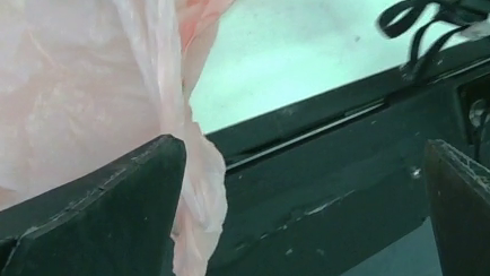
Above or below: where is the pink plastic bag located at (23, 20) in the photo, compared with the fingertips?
above
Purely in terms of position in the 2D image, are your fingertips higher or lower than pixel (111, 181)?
higher
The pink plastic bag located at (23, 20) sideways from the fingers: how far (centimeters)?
left by 18.3
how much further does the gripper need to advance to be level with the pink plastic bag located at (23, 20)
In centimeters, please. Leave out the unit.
14.6
